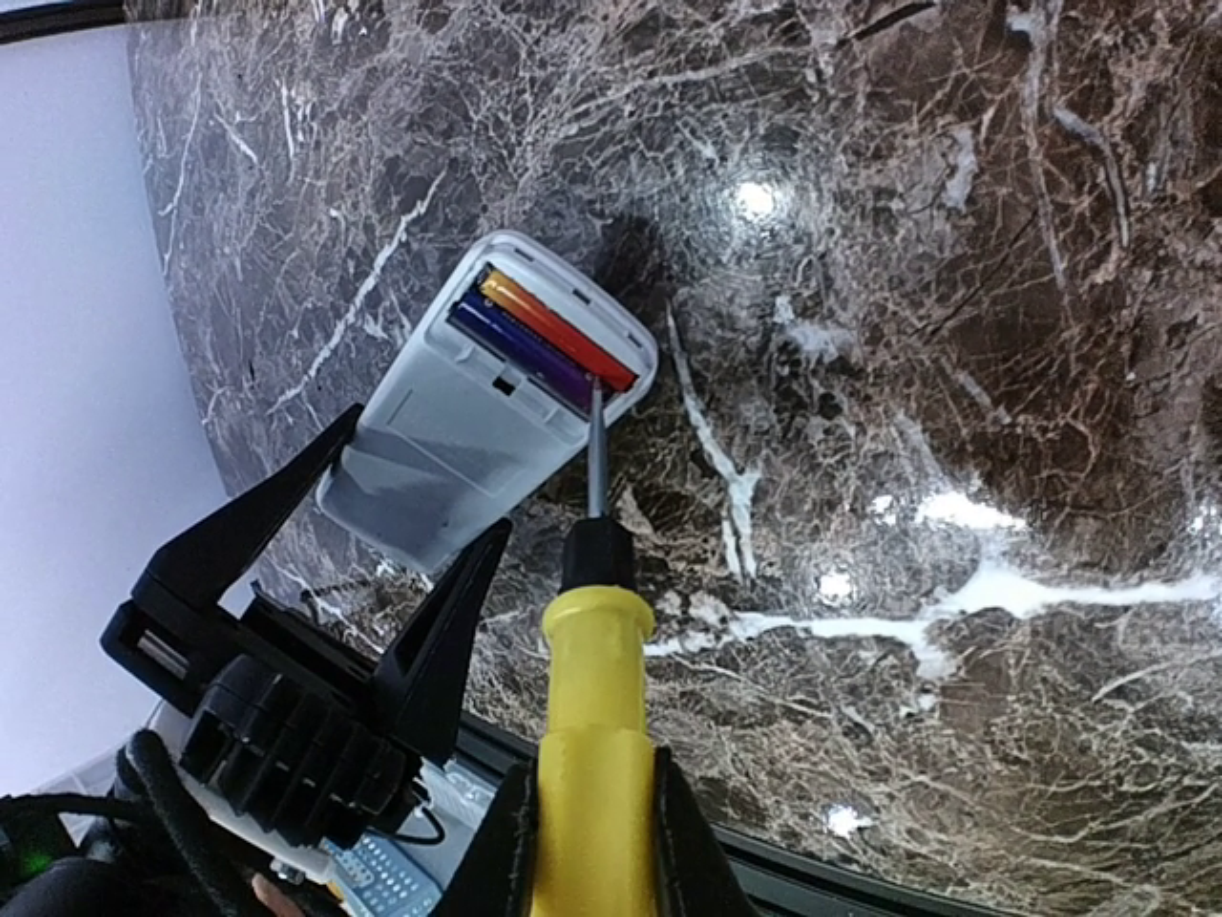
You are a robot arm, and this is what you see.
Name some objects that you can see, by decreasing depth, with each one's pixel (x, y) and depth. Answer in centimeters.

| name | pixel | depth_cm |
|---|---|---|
| purple battery | [474, 314] | 15.1 |
| orange battery | [497, 287] | 14.6 |

